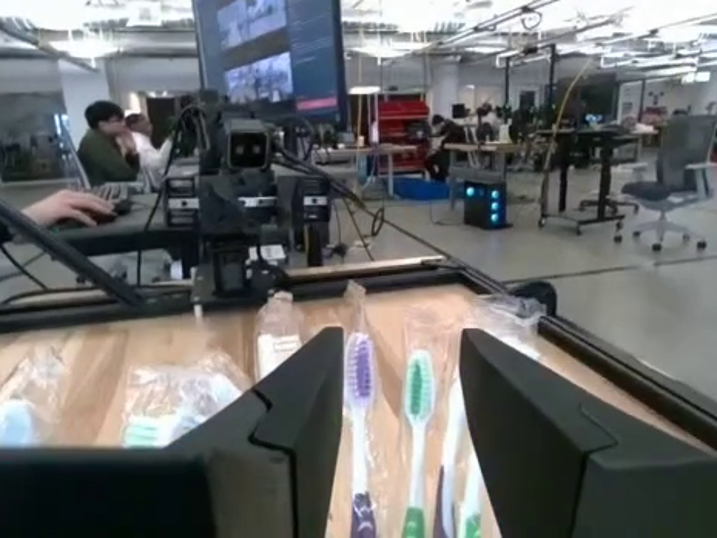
What's the depth of the plastic-wrapped toothbrush seen at (444, 478) in this frame?
193 mm.
If the end effector should aim straight at the plastic-wrapped toothbrush seen at (444, 478), what in-plane move is needed?
You'd go 24 mm right and 90 mm down.
